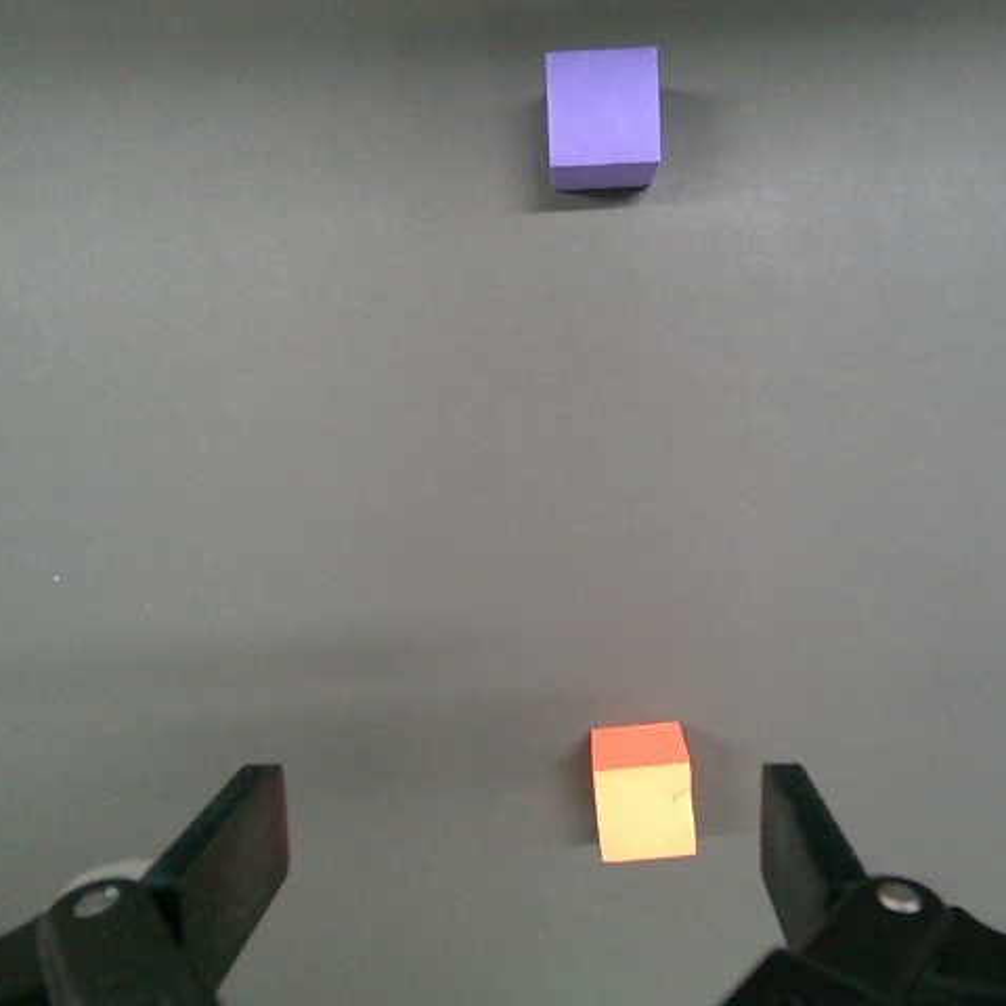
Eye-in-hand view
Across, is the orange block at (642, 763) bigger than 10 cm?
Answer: Nope.
